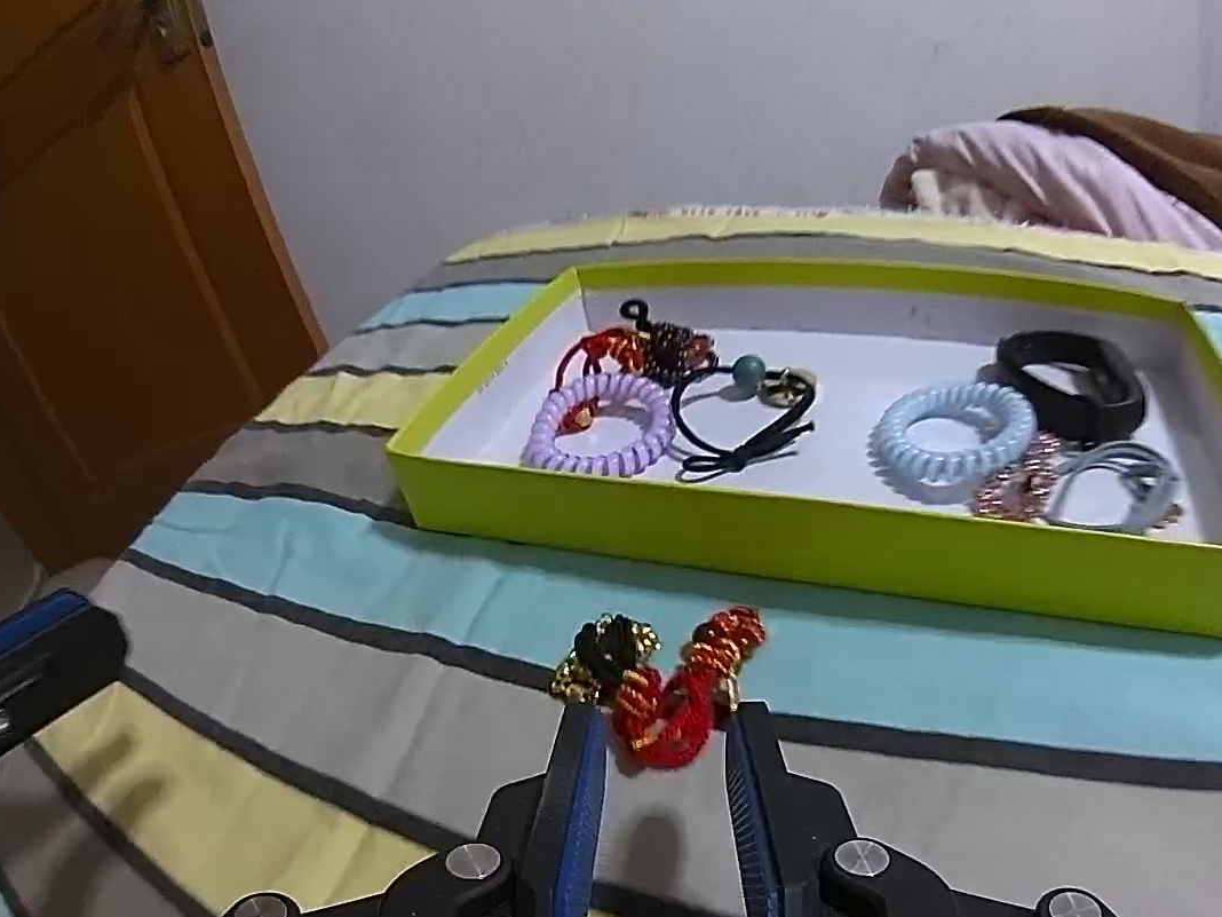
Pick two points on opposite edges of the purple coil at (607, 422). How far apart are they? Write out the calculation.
True size ≈ 5.1 cm
Edge pixels: (535, 419), (674, 426)
Size in the image = √((674 - 535)² + (426 - 419)²) = 139 px
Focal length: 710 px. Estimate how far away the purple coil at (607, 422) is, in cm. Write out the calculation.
Distance = focal length · true size / size in the image = 710 · 5.1 / 139 = 26.1 cm
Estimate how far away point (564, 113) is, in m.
1.08
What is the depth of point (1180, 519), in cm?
17.9
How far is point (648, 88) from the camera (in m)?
1.06
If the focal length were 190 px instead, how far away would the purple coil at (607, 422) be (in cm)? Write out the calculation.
Distance = focal length · true size / size in the image = 190 · 5.1 / 139 = 7.0 cm
